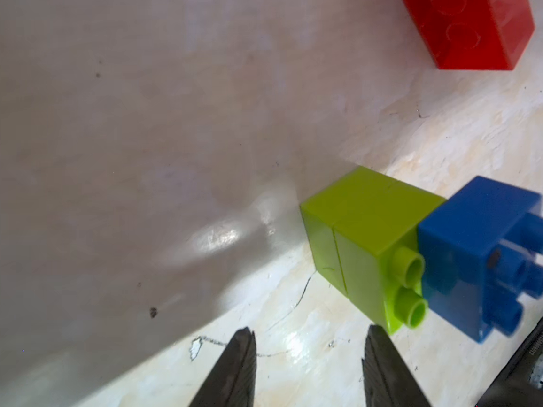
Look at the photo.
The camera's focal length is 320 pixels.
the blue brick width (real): 0.038 meters.
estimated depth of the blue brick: 0.083 meters.
